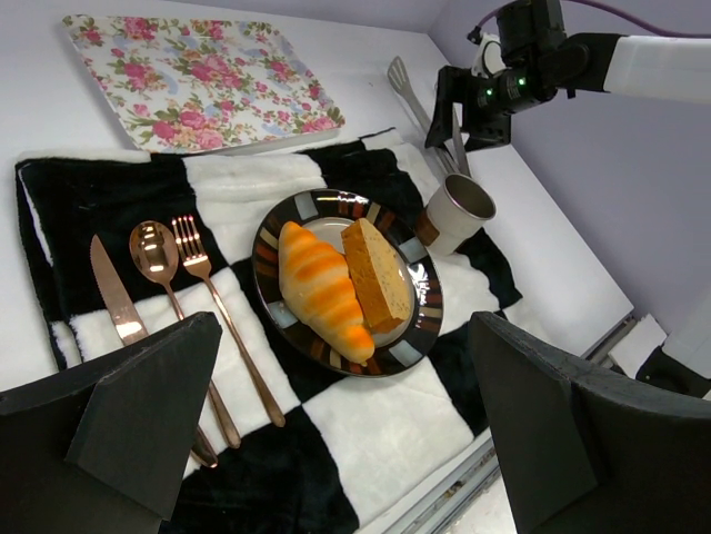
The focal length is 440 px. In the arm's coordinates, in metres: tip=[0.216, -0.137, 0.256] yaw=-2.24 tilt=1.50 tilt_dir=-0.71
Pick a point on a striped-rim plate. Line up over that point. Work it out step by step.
Striped-rim plate: at (319, 208)
Spot straight below the gripper: (207, 456)
Error right in the image ≈ 0.071 m
Error up in the image ≈ 0.264 m
Image right, in the arm's axes = (cos(yaw), sin(yaw)) = (cos(-2.24), sin(-2.24)) = (-0.620, -0.784)
Image up, in the arm's axes = (-sin(yaw), cos(yaw)) = (0.784, -0.620)
Move = error right × image right + error up × image up = 0.071 × (-0.620, -0.784) + 0.264 × (0.784, -0.620) = (0.163, -0.219) m
New position = tip + move = (0.216, -0.137) + (0.163, -0.219) = (0.379, -0.356) m
Distance to move = √(0.163² + (-0.219)²) = 0.273 m
Lined up already (within 0.02 m)? 0.273 ≥ 0.02, so no
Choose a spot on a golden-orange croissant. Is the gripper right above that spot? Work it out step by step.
Golden-orange croissant: at (314, 283)
Spot straight below the gripper: (207, 456)
Error right in the image ≈ 0.060 m
Error up in the image ≈ 0.145 m
Image right, in the arm's axes = (cos(yaw), sin(yaw)) = (cos(-2.24), sin(-2.24)) = (-0.620, -0.784)
Image up, in the arm's axes = (-sin(yaw), cos(yaw)) = (0.784, -0.620)
Move = error right × image right + error up × image up = 0.060 × (-0.620, -0.784) + 0.145 × (0.784, -0.620) = (0.076, -0.137) m
New position = tip + move = (0.216, -0.137) + (0.076, -0.137) = (0.292, -0.274) m
Distance to move = √(0.076² + (-0.137)²) = 0.157 m
Lined up (within 0.02 m)? 0.157 ≥ 0.02, so no
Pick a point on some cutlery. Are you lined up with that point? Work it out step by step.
Cutlery: at (196, 261)
Spot straight below the gripper: (207, 456)
Error right in the image ≈ -0.042 m
Error up in the image ≈ 0.164 m
Image right, in the arm's axes = (cos(yaw), sin(yaw)) = (cos(-2.24), sin(-2.24)) = (-0.620, -0.784)
Image up, in the arm's axes = (-sin(yaw), cos(yaw)) = (0.784, -0.620)
Move = error right × image right + error up × image up = -0.042 × (-0.620, -0.784) + 0.164 × (0.784, -0.620) = (0.155, -0.069) m
New position = tip + move = (0.216, -0.137) + (0.155, -0.069) = (0.371, -0.206) m
Distance to move = √(0.155² + (-0.069)²) = 0.170 m
Lined up (within 0.02 m)? 0.170 ≥ 0.02, so no
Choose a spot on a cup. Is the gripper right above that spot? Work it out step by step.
Cup: at (458, 210)
Spot straight below the gripper: (207, 456)
Error right in the image ≈ 0.221 m
Error up in the image ≈ 0.273 m
Image right, in the arm's axes = (cos(yaw), sin(yaw)) = (cos(-2.24), sin(-2.24)) = (-0.620, -0.784)
Image up, in the arm's axes = (-sin(yaw), cos(yaw)) = (0.784, -0.620)
Move = error right × image right + error up × image up = 0.221 × (-0.620, -0.784) + 0.273 × (0.784, -0.620) = (0.077, -0.343) m
New position = tip + move = (0.216, -0.137) + (0.077, -0.343) = (0.293, -0.480) m
Distance to move = √(0.077² + (-0.343)²) = 0.352 m
Lined up (within 0.02 m)? 0.352 ≥ 0.02, so no
